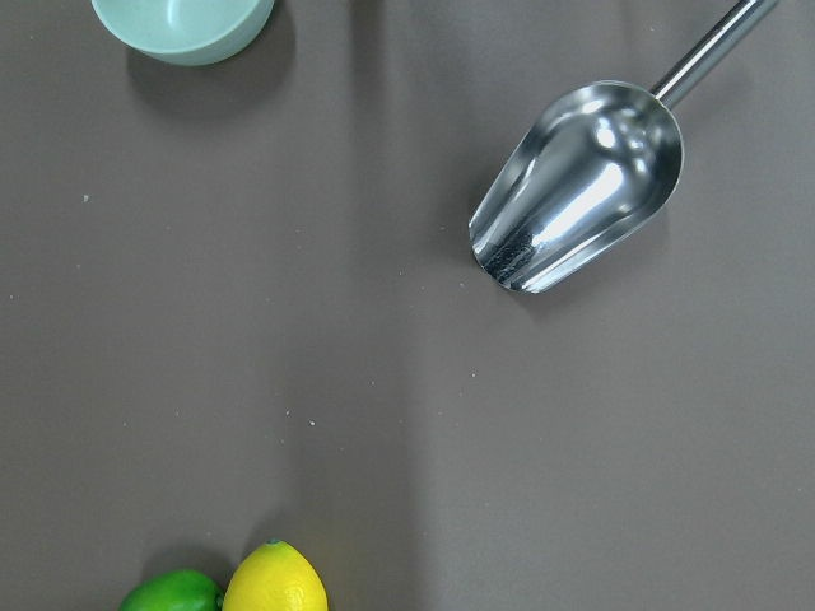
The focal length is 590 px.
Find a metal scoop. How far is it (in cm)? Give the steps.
Position in the image: (592, 171)
Endpoints: (574, 91), (679, 175)
Size in pixels = √((679 - 574)² + (175 - 91)²) = 134 px
True size ≈ 8.6 cm
Distance = focal length × true size / size in pixels = 590 × 8.6 / 134 = 37.9 cm
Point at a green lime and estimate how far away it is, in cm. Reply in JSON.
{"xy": [180, 591], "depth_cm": 37.9}
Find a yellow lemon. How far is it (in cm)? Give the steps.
Position in the image: (275, 579)
Endpoints: (233, 575), (317, 575)
Size in pixels = 317 - 233 = 84 px
True size ≈ 5.2 cm
Distance = focal length × true size / size in pixels = 590 × 5.2 / 84 = 36.5 cm
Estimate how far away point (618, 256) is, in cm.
40.3
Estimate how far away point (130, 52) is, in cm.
46.3
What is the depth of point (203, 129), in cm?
44.8
